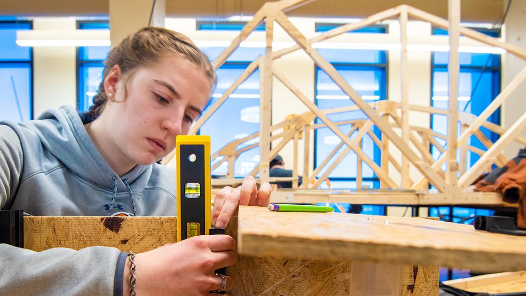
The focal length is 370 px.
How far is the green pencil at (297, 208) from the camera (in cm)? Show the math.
Opposite edges: (267, 207), (334, 209)
Real size parallel to the image plane ≈ 14.5 cm
Size in pixels = √((334 − 267)² + (209 − 207)²) = 67 px
Distance = focal length × real size / size in pixels = 370 × 14.5 / 67 = 80.1 cm
